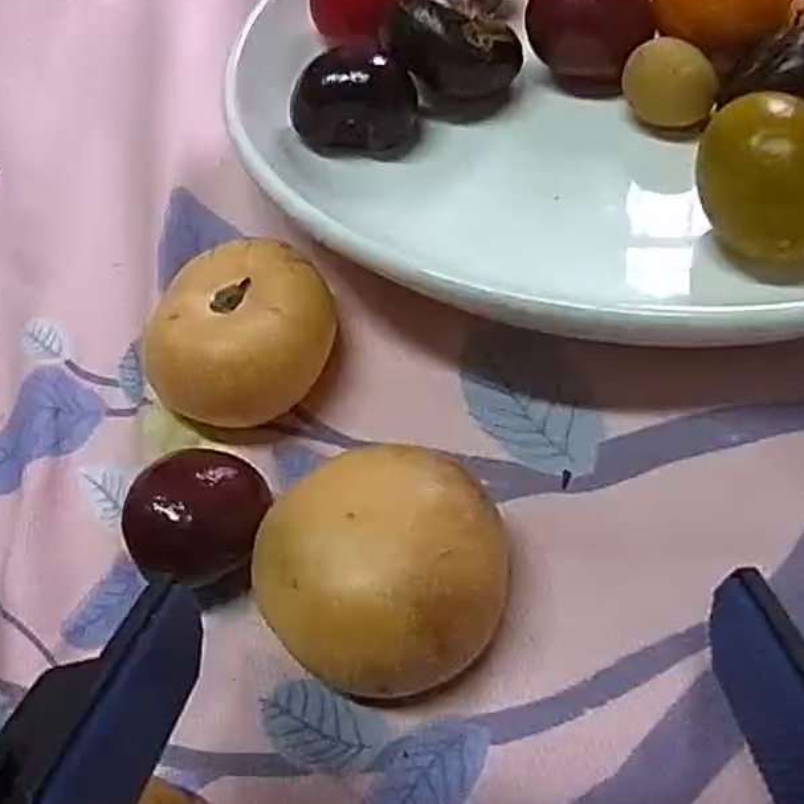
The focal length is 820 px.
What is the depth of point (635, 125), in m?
0.229
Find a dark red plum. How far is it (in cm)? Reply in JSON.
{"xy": [195, 517], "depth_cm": 14.5}
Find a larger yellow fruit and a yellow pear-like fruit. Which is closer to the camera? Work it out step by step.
Larger yellow fruit: pixel (382, 572), depth ≈ 12.5 cm
Yellow pear-like fruit: pixel (240, 333), depth ≈ 17.0 cm
Comparison: 12.5 < 17.0
Closer to the camera: larger yellow fruit
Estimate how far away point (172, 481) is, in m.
0.149
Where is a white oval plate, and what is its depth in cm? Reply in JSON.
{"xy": [602, 247], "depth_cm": 19.9}
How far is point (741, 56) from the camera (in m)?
0.216
